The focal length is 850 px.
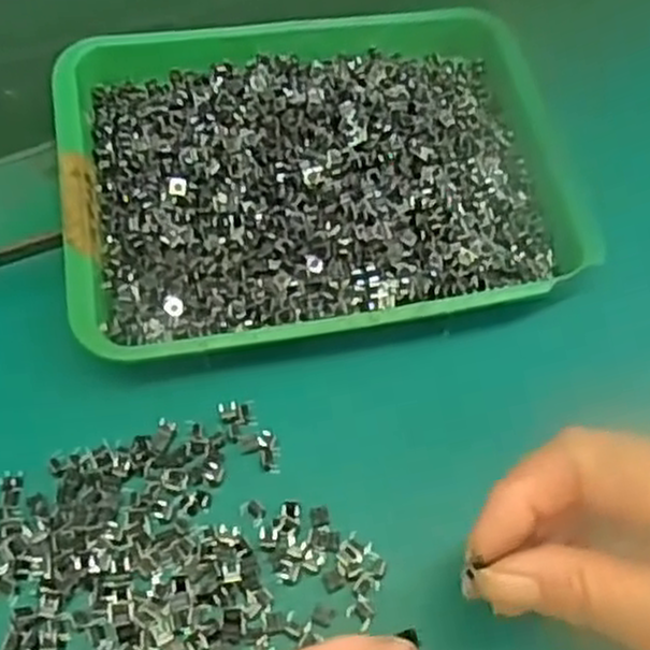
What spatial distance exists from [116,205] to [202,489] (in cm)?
12.9

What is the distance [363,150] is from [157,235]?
97 mm

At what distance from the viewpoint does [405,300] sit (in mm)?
340

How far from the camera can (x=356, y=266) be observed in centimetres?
34.3

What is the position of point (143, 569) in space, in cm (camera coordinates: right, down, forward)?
(-6.2, 8.4, 28.9)

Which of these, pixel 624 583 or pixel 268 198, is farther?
pixel 268 198

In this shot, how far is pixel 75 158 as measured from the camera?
1.180 ft

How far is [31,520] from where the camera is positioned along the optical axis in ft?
0.985

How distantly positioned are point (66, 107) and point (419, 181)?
15.7 centimetres

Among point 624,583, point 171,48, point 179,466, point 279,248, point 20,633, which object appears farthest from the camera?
point 171,48

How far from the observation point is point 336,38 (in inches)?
16.43

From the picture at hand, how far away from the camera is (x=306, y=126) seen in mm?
377

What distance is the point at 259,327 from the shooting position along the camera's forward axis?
33.3cm

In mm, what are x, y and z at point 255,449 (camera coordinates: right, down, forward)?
(-26, 47, 318)

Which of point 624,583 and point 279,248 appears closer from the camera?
point 624,583

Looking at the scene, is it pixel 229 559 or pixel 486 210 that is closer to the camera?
pixel 229 559

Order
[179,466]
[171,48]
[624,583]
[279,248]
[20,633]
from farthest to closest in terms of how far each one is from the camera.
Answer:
[171,48] > [279,248] > [179,466] > [20,633] > [624,583]

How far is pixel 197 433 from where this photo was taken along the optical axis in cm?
32.0

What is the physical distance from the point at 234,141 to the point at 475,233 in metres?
0.111

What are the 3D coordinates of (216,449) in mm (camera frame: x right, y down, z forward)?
(-41, 47, 317)

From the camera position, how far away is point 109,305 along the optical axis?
0.340 m

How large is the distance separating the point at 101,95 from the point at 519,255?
0.674 feet

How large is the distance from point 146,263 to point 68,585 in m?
0.128
